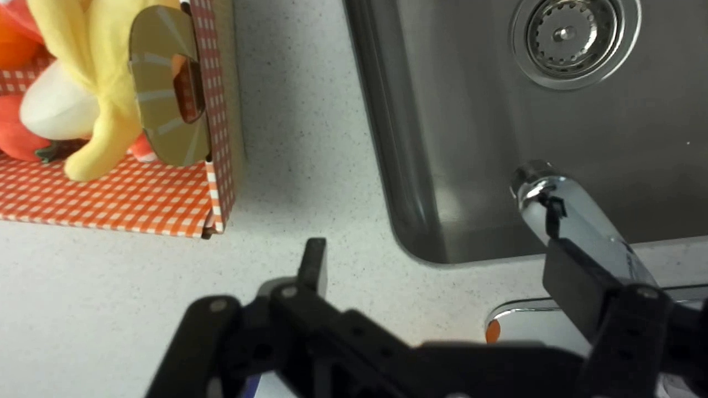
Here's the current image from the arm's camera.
| distance from camera to point column 587, row 66 | 411 millimeters |
| distance from camera to point column 352, row 358 | 84 millimeters |
| distance from camera to point column 636, row 302 | 110 millimeters |
| distance from camera to point column 349, row 106 | 308 millimeters |
| distance from camera to point column 321, row 347 | 93 millimeters |
| distance from camera to point column 35, row 344 | 462 millimeters |
| lens-to-point column 6, row 207 distance | 283 millimeters |
| distance from point column 6, row 207 to point column 636, row 302 | 363 millimeters |
